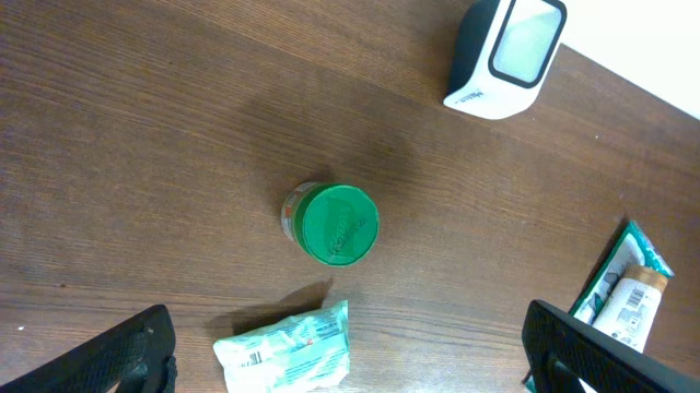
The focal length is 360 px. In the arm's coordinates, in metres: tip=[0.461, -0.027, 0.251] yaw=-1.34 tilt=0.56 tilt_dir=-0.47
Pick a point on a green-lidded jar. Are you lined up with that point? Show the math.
Green-lidded jar: pixel (329, 211)
Where the gripper would land: (247, 223)
Error right in the image ≈ 0.054 m
Error up in the image ≈ 0.016 m
Image right, in the arm's axes = (cos(yaw), sin(yaw)) = (cos(-1.34), sin(-1.34)) = (0.229, -0.973)
Image up, in the arm's axes = (-sin(yaw), cos(yaw)) = (0.973, 0.229)
Move = error right × image right + error up × image up = 0.054 × (0.229, -0.973) + 0.016 × (0.973, 0.229) = (0.028, -0.049) m
Goal = tip + move = (0.461, -0.027) + (0.028, -0.049) = (0.489, -0.076) m
Length of the move = √(0.028² + (-0.049)²) = 0.056 m
Lined up (within 0.02 m)? 0.056 ≥ 0.02, so no
